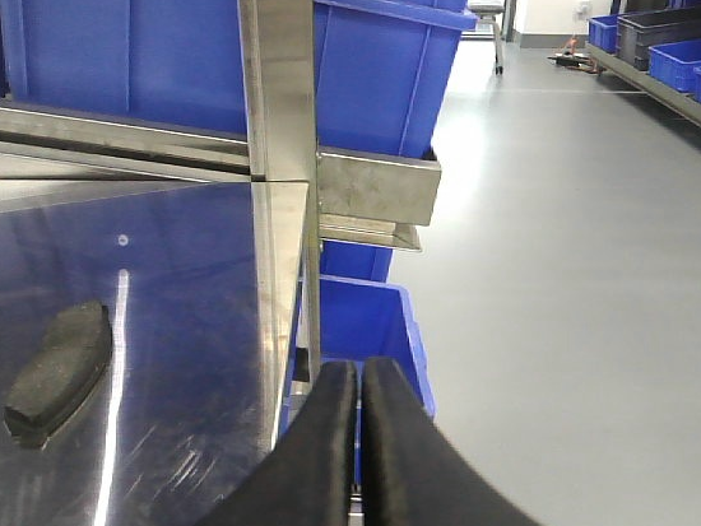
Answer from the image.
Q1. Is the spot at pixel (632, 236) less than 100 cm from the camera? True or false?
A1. false

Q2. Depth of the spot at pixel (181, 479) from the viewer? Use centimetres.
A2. Somewhere near 29.8 cm.

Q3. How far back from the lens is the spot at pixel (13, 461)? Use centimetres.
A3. Close to 30.4 cm.

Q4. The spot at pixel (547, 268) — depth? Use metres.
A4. It's about 2.216 m away.

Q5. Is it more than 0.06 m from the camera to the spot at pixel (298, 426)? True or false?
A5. true

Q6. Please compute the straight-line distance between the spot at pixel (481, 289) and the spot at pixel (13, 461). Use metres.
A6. About 1.877 m apart.

